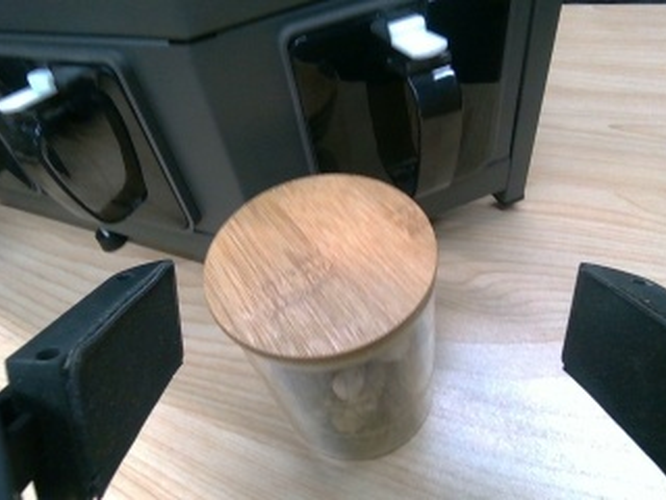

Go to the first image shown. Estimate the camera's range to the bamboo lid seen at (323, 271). 4.9 in
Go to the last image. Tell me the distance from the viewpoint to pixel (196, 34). 5.2 in
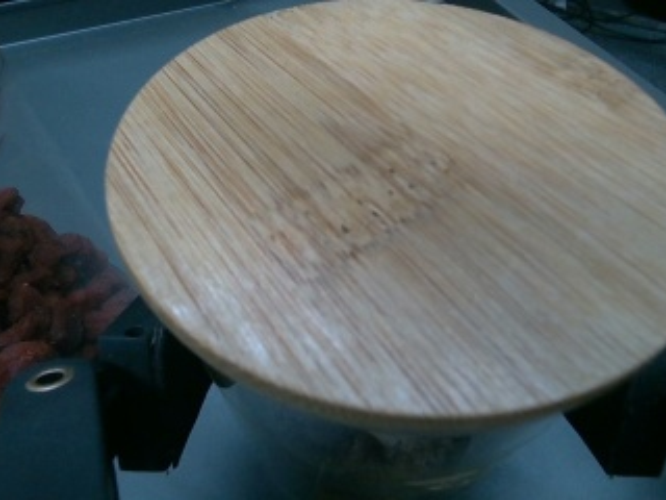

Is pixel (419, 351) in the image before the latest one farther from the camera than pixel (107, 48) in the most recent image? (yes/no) no
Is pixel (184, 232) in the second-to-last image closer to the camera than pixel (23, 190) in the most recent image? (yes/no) no
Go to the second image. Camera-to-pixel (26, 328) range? 3.6 in
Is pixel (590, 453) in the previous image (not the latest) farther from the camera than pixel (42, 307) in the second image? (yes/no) yes
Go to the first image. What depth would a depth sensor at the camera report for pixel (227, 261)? 5.2 in
